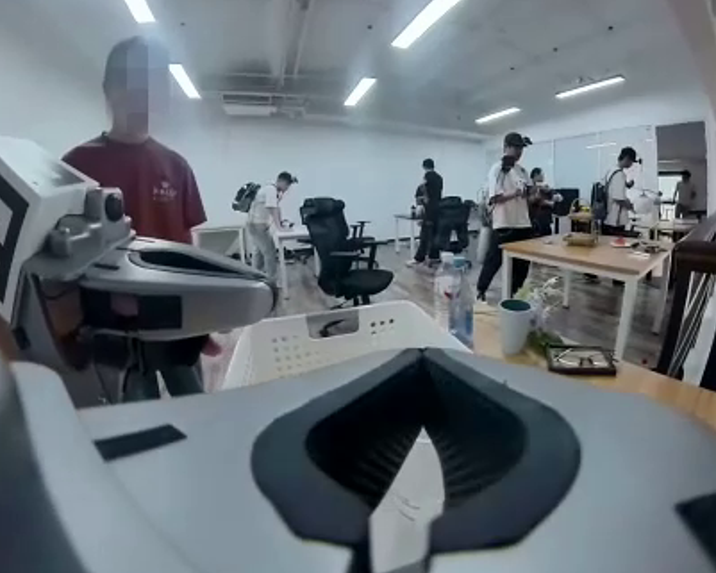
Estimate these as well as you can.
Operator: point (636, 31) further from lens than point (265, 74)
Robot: No.
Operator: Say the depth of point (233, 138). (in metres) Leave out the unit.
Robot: 4.52
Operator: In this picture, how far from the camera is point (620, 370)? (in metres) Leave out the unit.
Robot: 0.43
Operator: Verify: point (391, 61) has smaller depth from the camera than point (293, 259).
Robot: Yes.
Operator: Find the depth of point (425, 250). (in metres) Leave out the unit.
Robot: 3.99
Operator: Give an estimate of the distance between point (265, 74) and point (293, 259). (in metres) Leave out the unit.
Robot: 3.34
